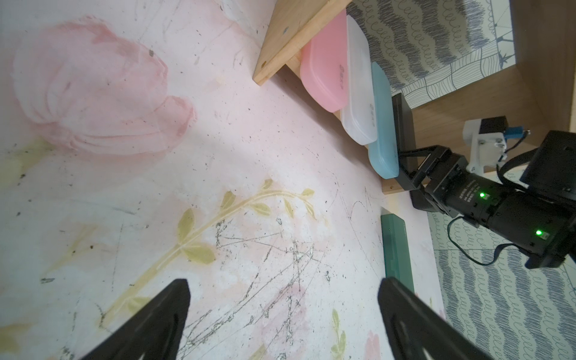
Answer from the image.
Q: For the fingers to point straight at the pink case at [325, 53], how much horizontal and vertical travel is needed? (Unit: cm)
A: right: 5.0, then up: 10.1
Q: In the approach direction, what's the distance between the fingertips and the light blue case at [382, 149]? (Unit: cm) Leave out the unit.
A: 23.2
Q: sideways offset the light blue case at [382, 149] vs gripper
(Unit: cm)
A: right: 15.2
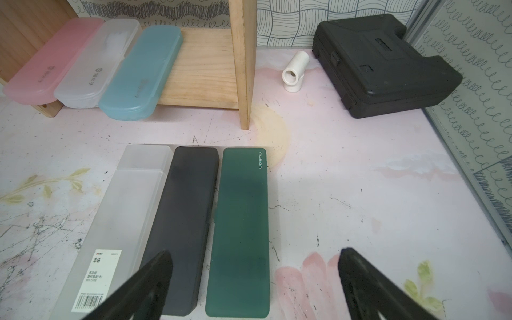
Q: For the fingers to point straight at the light blue case at [128, 100], how much horizontal and vertical travel is needed? (Unit: cm)
A: left: 18.1, then up: 4.0
Q: In the approach direction, what's the distance between the fingertips and the light blue case at [128, 100]? (Unit: cm) Leave out the unit.
A: 19.9
Q: sideways offset the green case at [239, 280] vs gripper
(Unit: cm)
A: left: 1.7
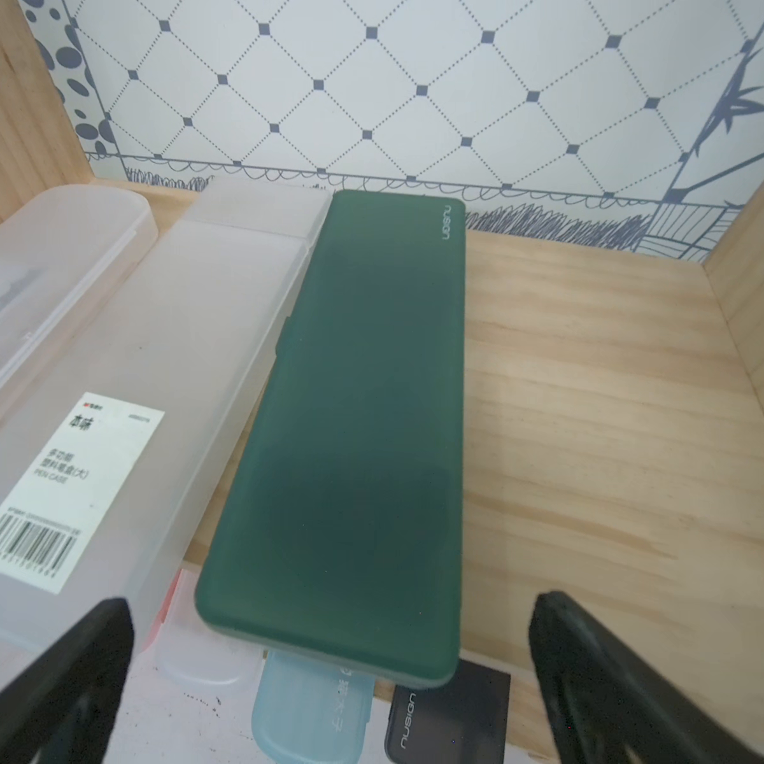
Q: In the approach direction, what's the distance between the fingertips and the green case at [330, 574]? (Unit: cm) Leave out the unit.
A: 1.8
